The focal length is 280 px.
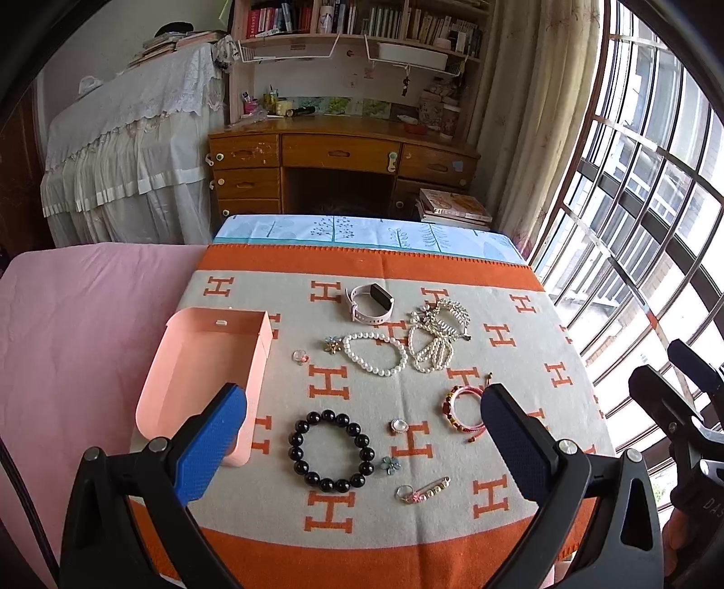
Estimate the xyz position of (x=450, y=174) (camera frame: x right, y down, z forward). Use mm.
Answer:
(384, -568, 1049)

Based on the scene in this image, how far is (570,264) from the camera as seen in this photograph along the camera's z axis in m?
0.829

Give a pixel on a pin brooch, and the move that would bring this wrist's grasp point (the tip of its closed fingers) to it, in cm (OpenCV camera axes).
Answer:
(423, 490), offset (6.5, 15.2, 10.6)

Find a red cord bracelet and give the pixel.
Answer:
[453,416]

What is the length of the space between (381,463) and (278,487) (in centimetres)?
10.8

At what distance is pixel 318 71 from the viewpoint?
43.40 inches

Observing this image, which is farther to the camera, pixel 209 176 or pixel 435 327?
pixel 209 176

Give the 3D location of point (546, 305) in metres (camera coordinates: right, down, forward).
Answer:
(0.356, -0.004, 0.448)

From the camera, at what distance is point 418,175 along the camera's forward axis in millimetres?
1065

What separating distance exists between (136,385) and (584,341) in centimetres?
126.9

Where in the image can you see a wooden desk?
[340, 154]

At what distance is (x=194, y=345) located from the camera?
319 mm

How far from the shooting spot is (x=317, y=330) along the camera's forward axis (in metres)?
0.364

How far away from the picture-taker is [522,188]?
0.710m

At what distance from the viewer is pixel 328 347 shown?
345 millimetres

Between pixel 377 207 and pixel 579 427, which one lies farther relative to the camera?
pixel 377 207

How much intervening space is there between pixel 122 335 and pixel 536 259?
138.2 cm

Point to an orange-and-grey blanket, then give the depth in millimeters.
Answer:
(453, 521), 210 millimeters

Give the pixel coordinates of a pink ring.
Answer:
(300, 357)

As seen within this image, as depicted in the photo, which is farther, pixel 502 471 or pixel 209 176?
pixel 209 176

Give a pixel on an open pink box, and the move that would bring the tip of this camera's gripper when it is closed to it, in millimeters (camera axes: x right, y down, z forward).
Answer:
[199, 363], offset (-202, 35, 174)

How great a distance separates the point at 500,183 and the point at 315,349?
97.5 cm

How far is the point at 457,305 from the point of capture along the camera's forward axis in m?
0.416
